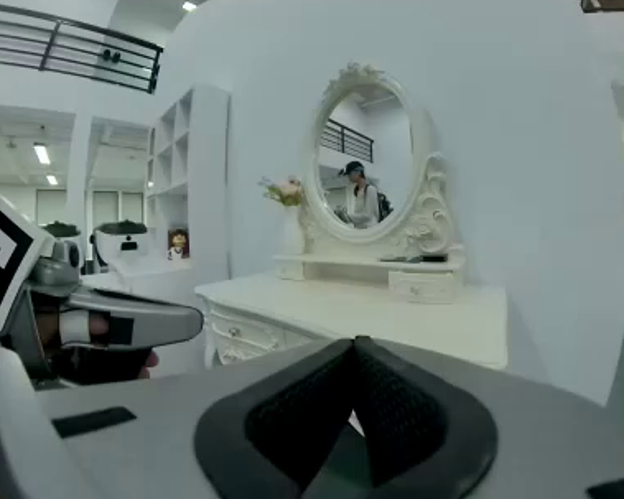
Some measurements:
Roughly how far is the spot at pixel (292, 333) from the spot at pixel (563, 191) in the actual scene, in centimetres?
85.8 centimetres.

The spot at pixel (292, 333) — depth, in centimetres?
62.0 centimetres.

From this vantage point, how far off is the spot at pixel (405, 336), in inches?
16.8 inches.

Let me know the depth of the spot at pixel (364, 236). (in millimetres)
878 millimetres.

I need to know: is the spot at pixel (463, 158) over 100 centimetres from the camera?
No.

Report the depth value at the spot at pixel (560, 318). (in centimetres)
52.6 centimetres.

